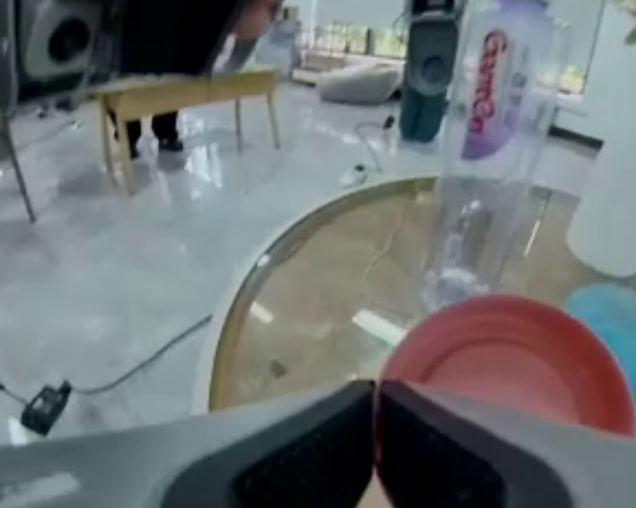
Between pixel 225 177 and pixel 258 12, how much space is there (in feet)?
5.18

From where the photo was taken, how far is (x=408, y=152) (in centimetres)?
198.5

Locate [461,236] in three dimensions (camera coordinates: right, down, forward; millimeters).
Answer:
(94, -11, 207)

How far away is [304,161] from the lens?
70.67 inches

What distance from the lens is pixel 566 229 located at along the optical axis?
0.35 metres

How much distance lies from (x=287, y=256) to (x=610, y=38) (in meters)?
3.60

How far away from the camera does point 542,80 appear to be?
131 mm

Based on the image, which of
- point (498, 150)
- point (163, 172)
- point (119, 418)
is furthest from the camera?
point (163, 172)

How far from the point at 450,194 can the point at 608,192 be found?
0.21 meters

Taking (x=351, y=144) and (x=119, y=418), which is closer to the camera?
(x=119, y=418)

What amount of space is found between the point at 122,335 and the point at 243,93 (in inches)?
50.47

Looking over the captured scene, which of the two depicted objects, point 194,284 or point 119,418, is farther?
point 194,284

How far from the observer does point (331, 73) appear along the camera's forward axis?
315.0 centimetres

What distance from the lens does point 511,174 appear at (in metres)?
0.16

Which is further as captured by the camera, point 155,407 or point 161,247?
point 161,247

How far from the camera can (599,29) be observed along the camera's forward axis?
1931 millimetres

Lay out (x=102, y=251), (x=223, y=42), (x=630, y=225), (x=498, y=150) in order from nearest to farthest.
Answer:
(x=223, y=42) → (x=498, y=150) → (x=630, y=225) → (x=102, y=251)

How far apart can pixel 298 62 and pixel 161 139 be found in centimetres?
292.3

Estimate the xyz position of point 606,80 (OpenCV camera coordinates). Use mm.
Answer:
(2617, -1575, 2092)

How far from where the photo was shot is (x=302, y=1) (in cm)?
382.7

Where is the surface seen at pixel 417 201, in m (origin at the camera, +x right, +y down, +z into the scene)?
(0.138, -0.073, 0.446)

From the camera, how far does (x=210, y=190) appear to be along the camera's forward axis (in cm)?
148.6

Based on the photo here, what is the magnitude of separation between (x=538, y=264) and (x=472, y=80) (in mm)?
247
